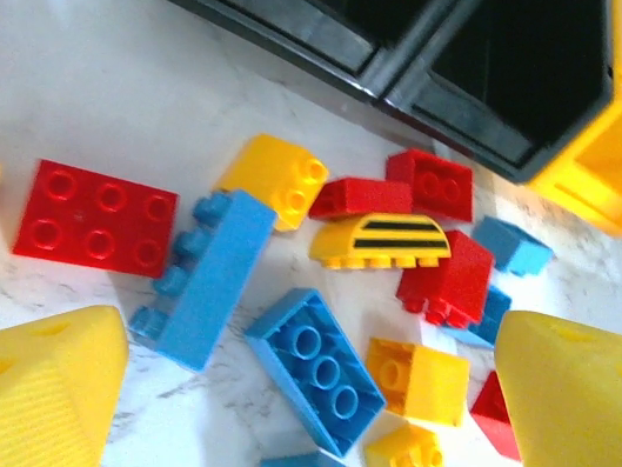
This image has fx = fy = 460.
Question: If the wide red brick at (97,227) got shoved toward the long blue brick at (205,277), would it move to the right from the camera's view?
Answer: yes

Question: If the picture were reflected across its vertical centre line, is the long blue brick at (205,277) then to the right or left of the stubby blue brick at (314,368)?
Answer: right

Question: If the picture loses rows of pixels from its top, does the stubby blue brick at (314,368) outlast the wide red brick at (97,227)?
Answer: yes

Question: Does dragging the wide red brick at (97,227) leftward take it away from the middle of the image?
Answer: yes

